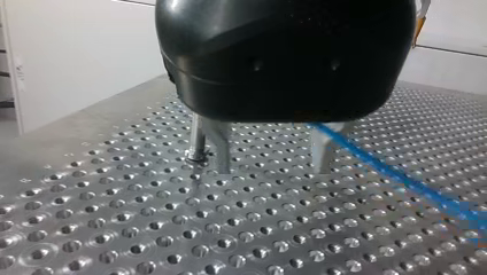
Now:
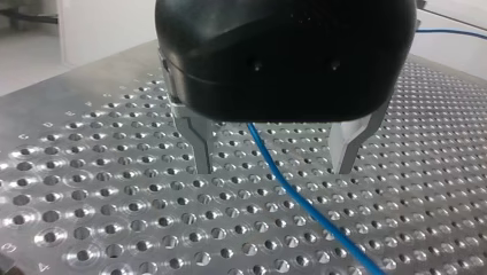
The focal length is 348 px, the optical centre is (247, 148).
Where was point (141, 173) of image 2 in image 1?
[138, 213]
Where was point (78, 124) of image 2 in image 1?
[59, 175]
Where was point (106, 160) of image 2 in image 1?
[96, 207]
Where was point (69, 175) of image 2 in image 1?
[57, 228]
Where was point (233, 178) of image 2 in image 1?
[238, 204]
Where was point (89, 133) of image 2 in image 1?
[72, 182]
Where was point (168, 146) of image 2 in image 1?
[161, 182]
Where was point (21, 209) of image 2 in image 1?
out of view
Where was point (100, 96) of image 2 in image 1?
[79, 146]
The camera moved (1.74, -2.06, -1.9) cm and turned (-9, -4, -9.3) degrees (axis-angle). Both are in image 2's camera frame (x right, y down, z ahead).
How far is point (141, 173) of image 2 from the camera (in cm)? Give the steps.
Match in image 1: (138, 213)
Lens distortion: small
Corrected for the turn = (138, 213) rotated by (9, 4, 9.3) degrees = (161, 141)
Disparity in y = 141 - 173 = -32 px
Pixels from centre = 141 - 148 = -7 px
Depth = (focal length × move down - pixels from centre × move ahead) / disparity = (348 × (-2.06) - (-7) × (-1.9)) / (-32) = (-716.88 - 13.3) / (-32) = -730.18 / (-32) = 22.8 cm
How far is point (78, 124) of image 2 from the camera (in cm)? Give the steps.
Match in image 1: (59, 175)
Lens distortion: small
Corrected for the turn = (59, 175) rotated by (9, 4, 9.3) degrees = (91, 92)
Disparity in y = 92 - 124 = -32 px
Pixels from centre = 92 - 148 = -56 px
Depth = (focal length × move down - pixels from centre × move ahead) / disparity = (348 × (-2.06) - (-56) × (-1.9)) / (-32) = (-716.88 - 106.4) / (-32) = -823.28 / (-32) = 25.7 cm
